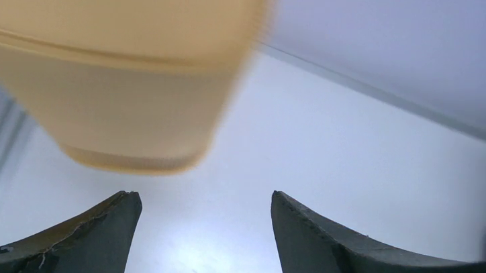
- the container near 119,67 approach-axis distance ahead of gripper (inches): 3
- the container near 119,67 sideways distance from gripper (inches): left: 2
